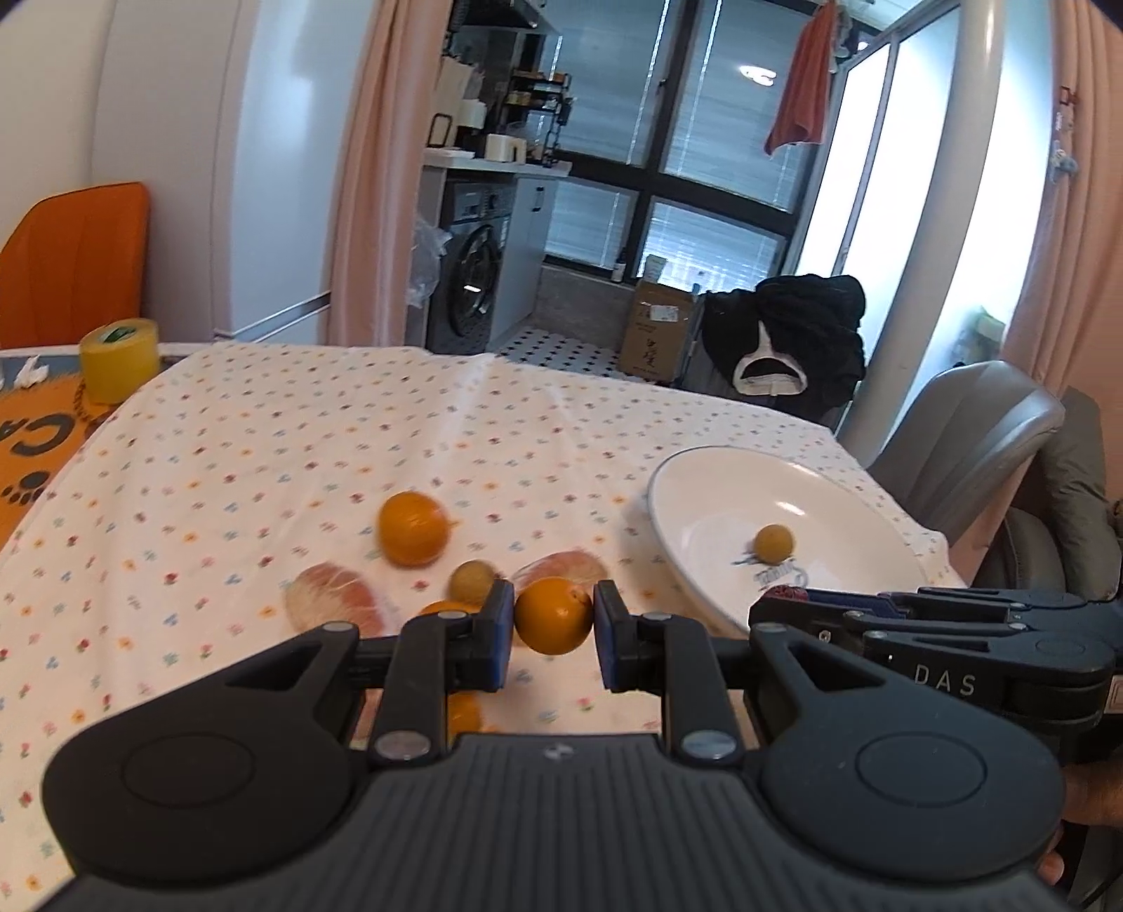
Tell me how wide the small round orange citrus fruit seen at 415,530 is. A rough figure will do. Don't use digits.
four centimetres
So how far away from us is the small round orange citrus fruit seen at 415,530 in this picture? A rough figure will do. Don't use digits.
twenty-five centimetres
